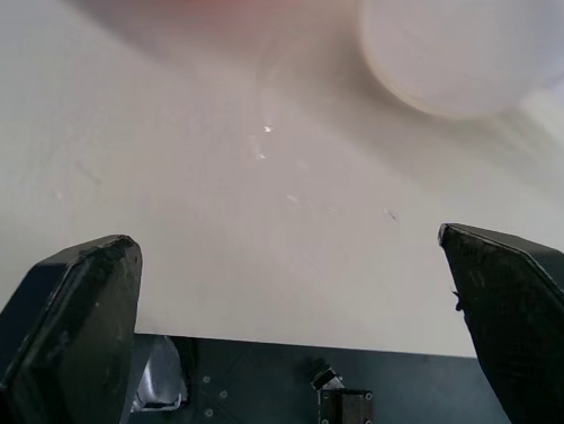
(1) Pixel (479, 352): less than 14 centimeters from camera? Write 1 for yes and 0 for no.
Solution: 1
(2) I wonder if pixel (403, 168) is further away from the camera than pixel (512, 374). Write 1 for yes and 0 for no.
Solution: 1
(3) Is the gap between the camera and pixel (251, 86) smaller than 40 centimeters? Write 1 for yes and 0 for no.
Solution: 1
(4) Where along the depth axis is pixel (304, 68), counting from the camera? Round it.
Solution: ~25 centimeters
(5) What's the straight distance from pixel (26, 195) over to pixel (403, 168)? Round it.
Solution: ~20 centimeters
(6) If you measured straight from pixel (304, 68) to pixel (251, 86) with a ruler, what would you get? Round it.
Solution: ~3 centimeters
